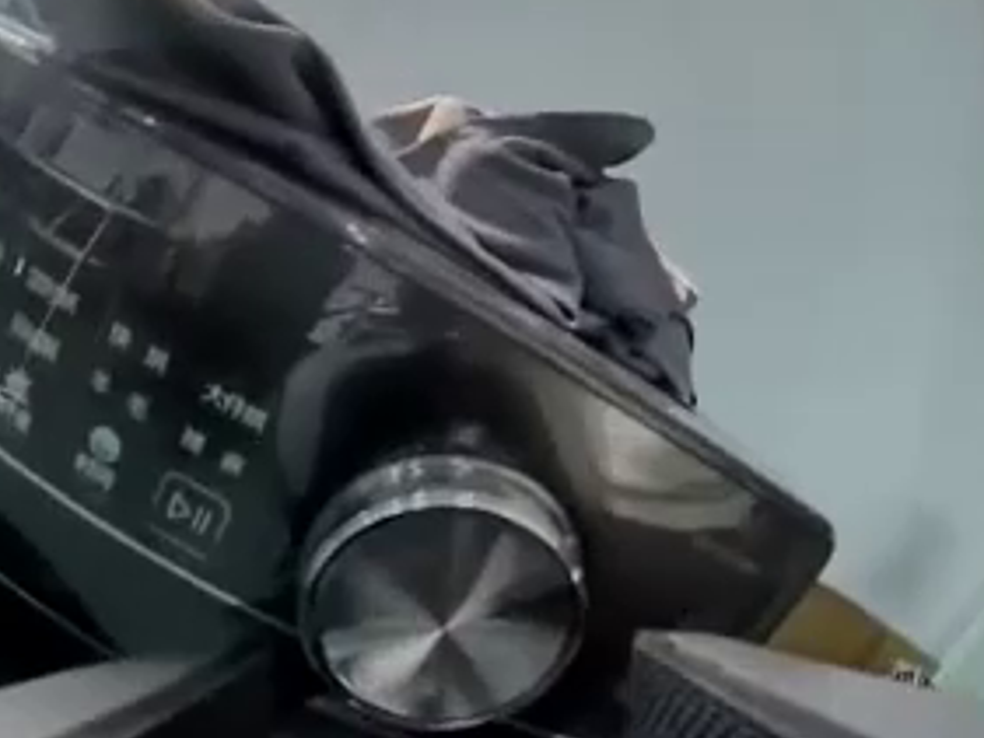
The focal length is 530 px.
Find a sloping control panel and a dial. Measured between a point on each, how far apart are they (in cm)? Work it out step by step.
Sloping control panel: at (19, 313), depth ≈ 10.4 cm
Dial: at (446, 592), depth ≈ 10.2 cm
Gap in the image plane ≈ 11.8 cm
Depth gap = 10.4 − 10.2 = 0.2 cm
Distance = √(gap in the image plane² + depth gap²) = √(11.8² + 0.2²) = 11.8 cm
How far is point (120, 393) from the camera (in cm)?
10.8
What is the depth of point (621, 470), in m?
0.122
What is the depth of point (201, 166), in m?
0.103
